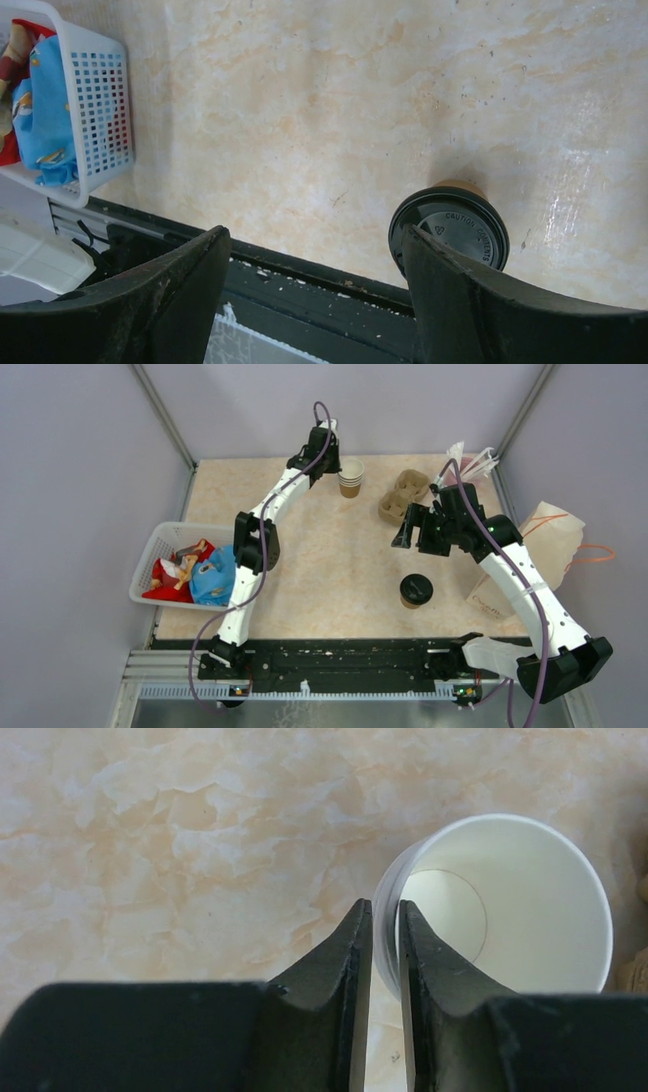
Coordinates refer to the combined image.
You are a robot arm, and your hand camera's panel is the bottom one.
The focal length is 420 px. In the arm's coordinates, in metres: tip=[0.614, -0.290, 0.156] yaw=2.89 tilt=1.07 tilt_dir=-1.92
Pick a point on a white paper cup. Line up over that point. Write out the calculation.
White paper cup: at (530, 896)
Spot straight below the gripper: (384, 912)
Error right in the picture ≈ 0.071 m
Error up in the picture ≈ 0.010 m
Picture right, in the arm's axes = (cos(yaw), sin(yaw)) = (cos(2.89), sin(2.89)) = (-0.969, 0.249)
Picture up, in the arm's axes = (-sin(yaw), cos(yaw)) = (-0.249, -0.969)
Move = error right × picture right + error up × picture up = 0.071 × (-0.969, 0.249) + 0.010 × (-0.249, -0.969) = (-0.071, 0.008) m
Goal = tip + move = (0.614, -0.290) + (-0.071, 0.008) = (0.543, -0.282) m
Distance to move = √((-0.071)² + 0.008²) = 0.071 m
Lined up before moving (within 0.02 m)? 0.071 ≥ 0.02, so no
